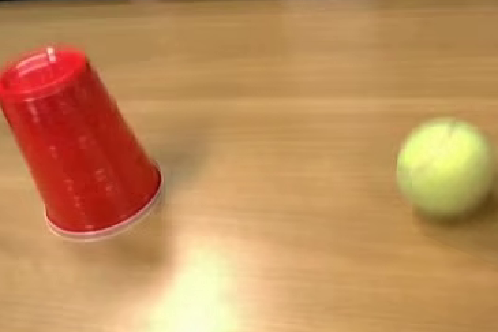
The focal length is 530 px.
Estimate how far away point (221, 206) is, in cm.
40.9
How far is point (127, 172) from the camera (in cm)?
39.5
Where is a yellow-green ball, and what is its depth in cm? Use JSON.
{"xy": [444, 160], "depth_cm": 33.8}
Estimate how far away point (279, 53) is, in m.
0.558
